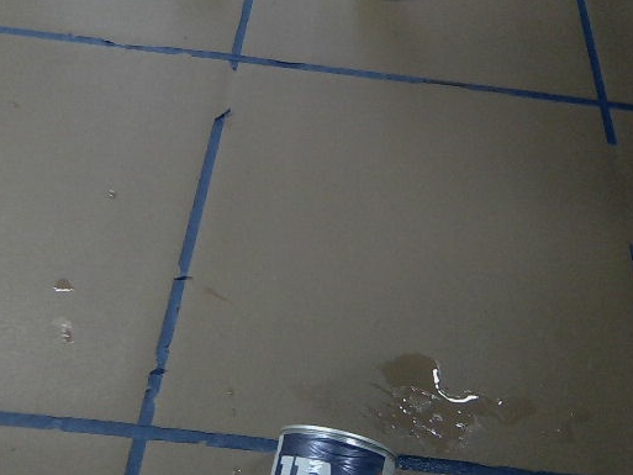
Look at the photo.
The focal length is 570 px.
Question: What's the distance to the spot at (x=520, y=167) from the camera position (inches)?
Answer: 22.1 inches

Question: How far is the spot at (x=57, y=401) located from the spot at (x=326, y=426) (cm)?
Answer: 19.7 centimetres

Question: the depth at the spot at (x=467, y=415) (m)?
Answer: 0.425 metres

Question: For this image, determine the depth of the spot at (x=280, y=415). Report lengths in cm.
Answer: 41.7 centimetres

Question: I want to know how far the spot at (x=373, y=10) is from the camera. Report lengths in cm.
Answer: 67.2 centimetres

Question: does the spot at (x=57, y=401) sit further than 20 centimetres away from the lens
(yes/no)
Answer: Yes

